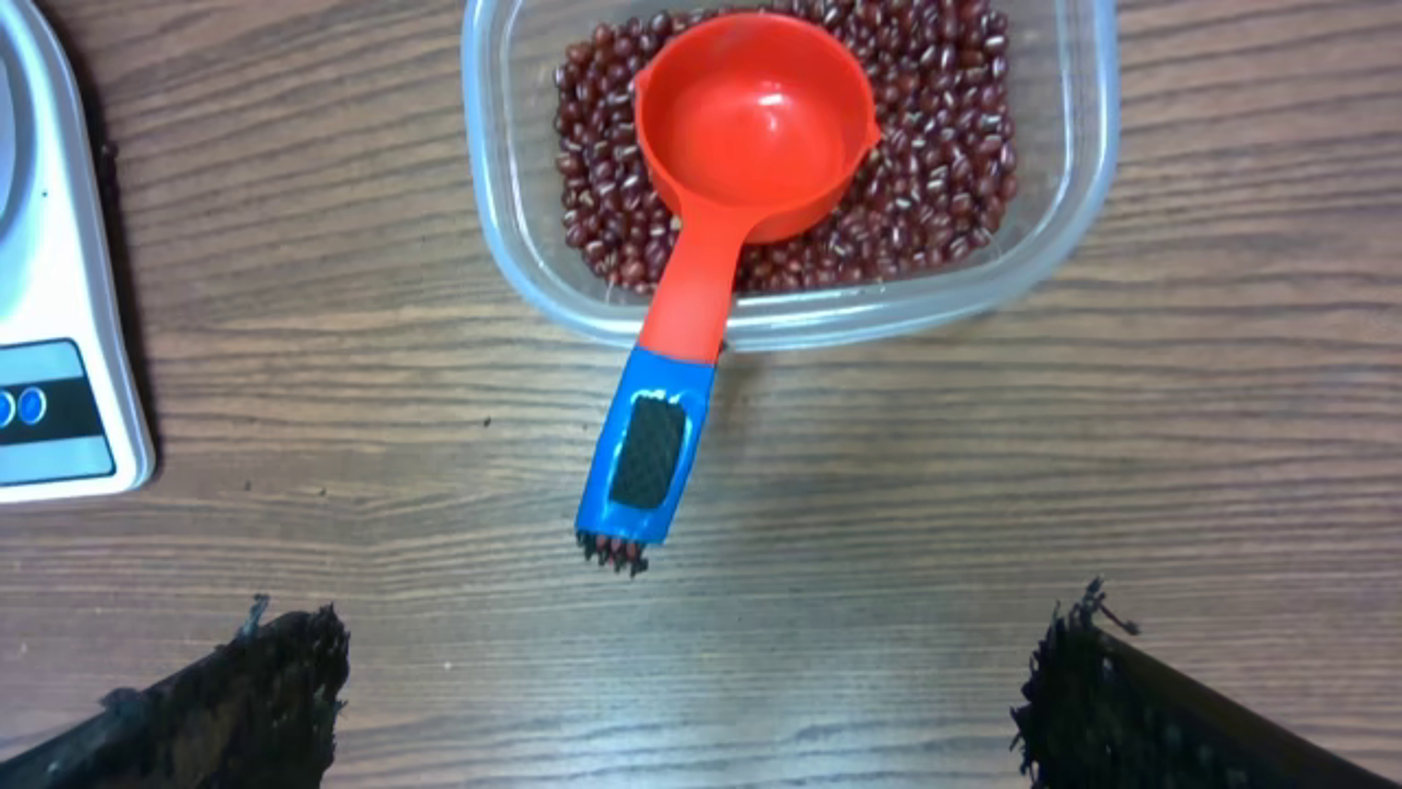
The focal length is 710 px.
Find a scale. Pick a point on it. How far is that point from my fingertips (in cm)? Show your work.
Where the fingertips would meet: at (693, 652), depth ≈ 9.5 cm
Scale: at (75, 439), depth ≈ 27.5 cm
Ahead = object depth − fingertip depth = 27.5 − 9.5 = 18.0 cm
Right of the fingertips ≈ -24.2 cm
Down from the fingertips ≈ -1.6 cm
Total distance = √(ahead² + right² + down²) = √(18.0² + (-24.2)² + (-1.6)²) = 30.2 cm
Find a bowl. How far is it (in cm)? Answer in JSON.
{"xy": [903, 310], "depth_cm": 17.7}
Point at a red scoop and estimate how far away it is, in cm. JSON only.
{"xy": [756, 108], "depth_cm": 21.5}
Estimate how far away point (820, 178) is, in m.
0.21
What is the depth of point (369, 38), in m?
0.26
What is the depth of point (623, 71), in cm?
21.8
